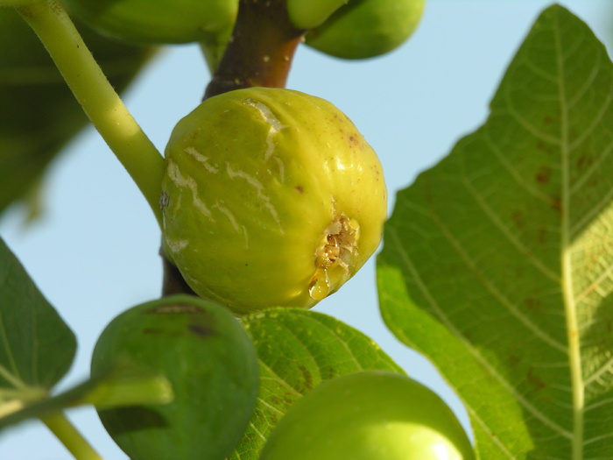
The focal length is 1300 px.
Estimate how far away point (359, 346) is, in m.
0.257
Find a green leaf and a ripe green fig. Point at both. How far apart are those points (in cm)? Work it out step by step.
Green leaf: pixel (299, 364), depth ≈ 26.2 cm
Ripe green fig: pixel (270, 198), depth ≈ 26.1 cm
Offset across the image ≈ 3.4 cm
Depth offset = 26.2 - 26.1 = 0.1 cm
Distance = sqrt(offset across the image^2 + depth offset^2) = sqrt(3.4^2 + 0.1^2) = 3.4 cm
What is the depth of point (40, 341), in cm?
25.4
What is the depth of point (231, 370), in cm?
23.5
